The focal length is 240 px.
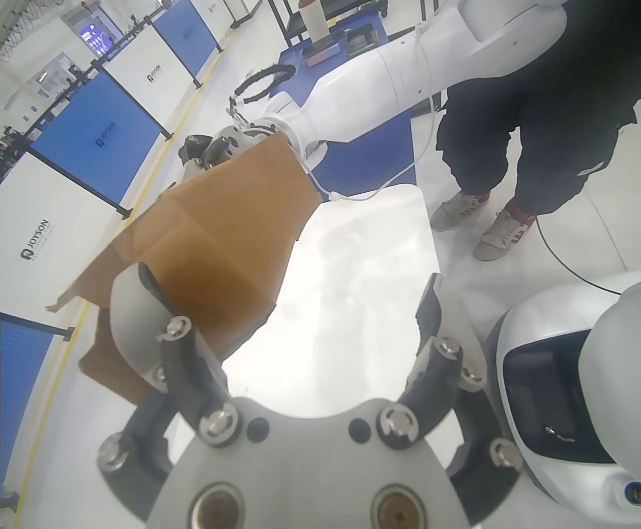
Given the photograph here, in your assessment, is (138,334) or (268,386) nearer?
(138,334)

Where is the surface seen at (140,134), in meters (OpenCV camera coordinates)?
(-2.261, -1.721, 3.031)

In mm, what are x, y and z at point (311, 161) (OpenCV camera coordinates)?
(0, -150, 346)

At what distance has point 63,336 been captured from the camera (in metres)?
2.191

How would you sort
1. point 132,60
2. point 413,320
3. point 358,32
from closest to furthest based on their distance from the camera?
point 413,320
point 358,32
point 132,60

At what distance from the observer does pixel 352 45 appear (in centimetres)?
59.4

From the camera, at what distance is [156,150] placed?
324.3cm

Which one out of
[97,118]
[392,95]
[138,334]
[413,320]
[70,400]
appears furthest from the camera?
[97,118]

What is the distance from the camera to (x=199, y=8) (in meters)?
3.981

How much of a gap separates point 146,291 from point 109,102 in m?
4.032

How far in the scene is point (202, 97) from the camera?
3.685 metres

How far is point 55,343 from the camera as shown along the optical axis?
2137 millimetres

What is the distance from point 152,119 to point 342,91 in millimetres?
4086

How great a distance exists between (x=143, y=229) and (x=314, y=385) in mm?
444

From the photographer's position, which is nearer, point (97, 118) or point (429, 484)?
point (429, 484)

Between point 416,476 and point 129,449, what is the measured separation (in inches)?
2.92

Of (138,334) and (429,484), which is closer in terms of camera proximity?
(429,484)

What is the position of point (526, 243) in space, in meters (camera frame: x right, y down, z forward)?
(0.947, -0.093, 1.012)

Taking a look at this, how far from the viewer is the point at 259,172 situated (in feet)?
0.577

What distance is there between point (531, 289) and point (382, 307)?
0.876 metres

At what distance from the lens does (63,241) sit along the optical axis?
7.492 ft

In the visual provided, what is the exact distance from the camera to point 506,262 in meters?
1.012

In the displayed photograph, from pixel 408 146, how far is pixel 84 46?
5.275 meters
